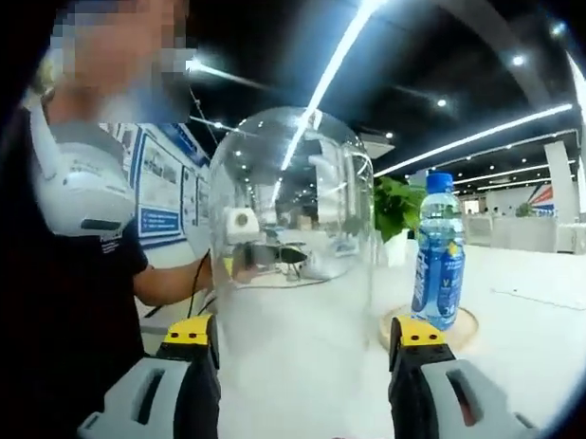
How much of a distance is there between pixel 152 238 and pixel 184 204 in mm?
1138

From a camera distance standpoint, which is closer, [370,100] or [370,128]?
[370,100]

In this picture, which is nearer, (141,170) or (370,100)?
(141,170)

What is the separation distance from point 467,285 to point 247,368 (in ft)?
1.62

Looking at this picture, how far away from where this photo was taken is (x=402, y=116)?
2.73 metres

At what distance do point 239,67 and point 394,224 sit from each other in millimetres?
2656

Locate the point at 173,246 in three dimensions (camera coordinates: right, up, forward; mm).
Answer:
(-1618, -351, 2340)

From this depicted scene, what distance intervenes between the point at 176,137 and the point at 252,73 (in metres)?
1.39

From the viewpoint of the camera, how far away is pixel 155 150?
1822 millimetres

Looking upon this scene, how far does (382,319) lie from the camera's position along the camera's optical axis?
262mm

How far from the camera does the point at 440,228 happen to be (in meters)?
0.19

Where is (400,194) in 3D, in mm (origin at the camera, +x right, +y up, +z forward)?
(336, 78, 562)

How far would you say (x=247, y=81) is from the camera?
227.2 cm

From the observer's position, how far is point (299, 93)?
8.344ft

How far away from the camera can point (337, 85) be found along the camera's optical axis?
234.6cm

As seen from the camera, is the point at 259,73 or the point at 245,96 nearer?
the point at 259,73

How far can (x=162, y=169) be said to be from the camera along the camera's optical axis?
2050mm
